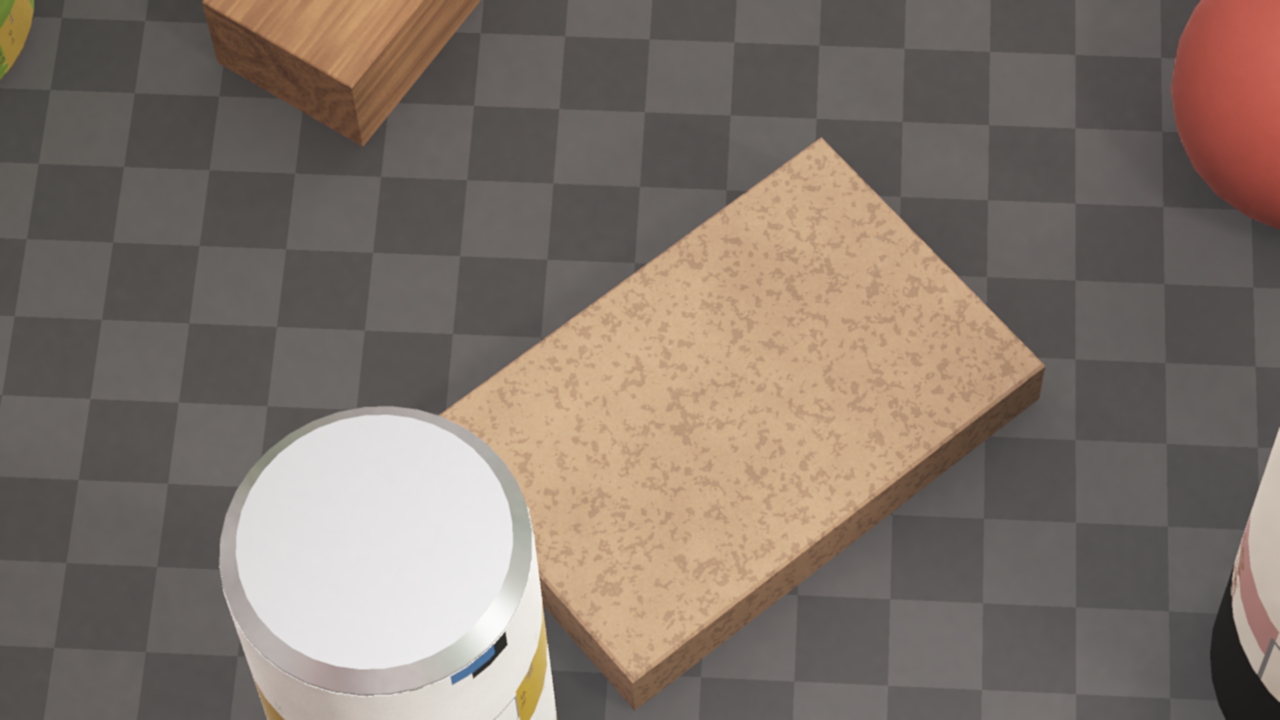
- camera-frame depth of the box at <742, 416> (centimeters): 82.9
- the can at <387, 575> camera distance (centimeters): 70.1
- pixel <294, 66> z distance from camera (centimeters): 87.3
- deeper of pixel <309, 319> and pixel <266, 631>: pixel <309, 319>
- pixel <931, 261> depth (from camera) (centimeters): 84.7
